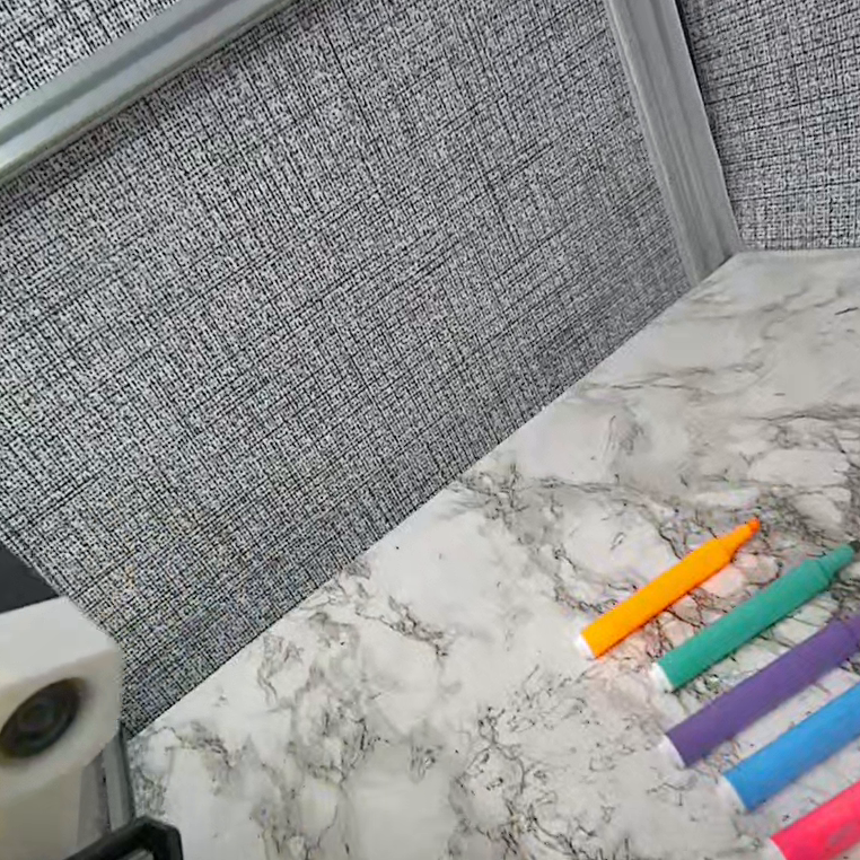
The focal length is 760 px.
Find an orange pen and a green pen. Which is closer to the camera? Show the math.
Orange pen: at (718, 551), depth: about 42.1 cm
Green pen: at (808, 579), depth: about 37.4 cm
Comparison: 37.4 < 42.1
Answer: green pen
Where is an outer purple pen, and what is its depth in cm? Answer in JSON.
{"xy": [755, 696], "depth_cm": 33.9}
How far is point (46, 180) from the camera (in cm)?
55.6
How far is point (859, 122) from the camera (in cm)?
61.6
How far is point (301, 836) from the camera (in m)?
0.432
